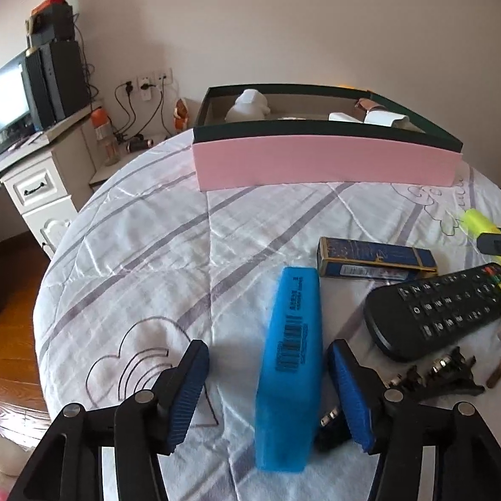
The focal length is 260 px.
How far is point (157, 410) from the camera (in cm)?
7.0
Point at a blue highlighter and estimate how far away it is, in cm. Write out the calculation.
Pixel: (291, 367)
Opposite edges: (260, 366), (321, 372)
Span in the image = sqrt((321 - 260)**2 + (372 - 366)**2) = 61 px
True span ~ 2.4 cm
Distance from the camera = focal length * true span / span in the image = 260 * 2.4 / 61 = 10.2 cm
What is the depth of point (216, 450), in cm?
8.8
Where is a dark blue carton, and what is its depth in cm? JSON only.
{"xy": [374, 257], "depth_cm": 14.2}
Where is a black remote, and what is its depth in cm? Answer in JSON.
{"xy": [438, 310], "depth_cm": 11.7}
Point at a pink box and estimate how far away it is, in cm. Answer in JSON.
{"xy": [322, 162], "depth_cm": 20.8}
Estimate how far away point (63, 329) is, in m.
0.121
